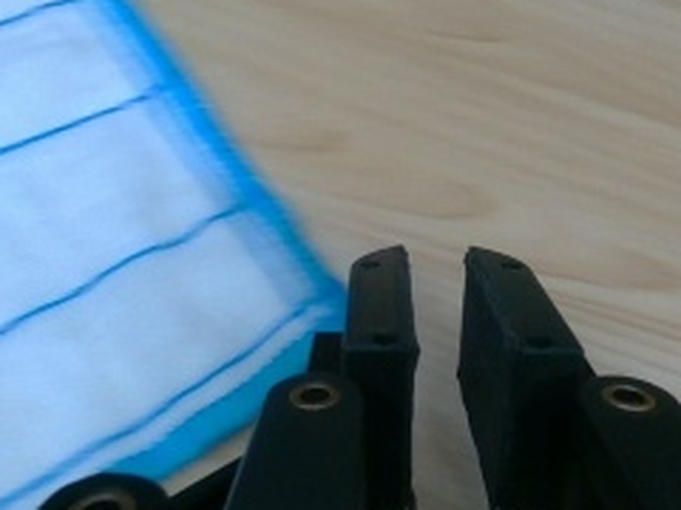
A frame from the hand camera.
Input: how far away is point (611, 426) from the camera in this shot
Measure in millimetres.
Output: 63 mm
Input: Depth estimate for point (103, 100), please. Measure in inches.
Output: 6.7 in
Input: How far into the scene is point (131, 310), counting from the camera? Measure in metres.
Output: 0.136 m
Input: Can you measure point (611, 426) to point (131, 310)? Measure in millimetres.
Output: 104 mm
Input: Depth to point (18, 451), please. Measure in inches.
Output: 4.7 in
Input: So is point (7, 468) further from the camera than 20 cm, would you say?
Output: no
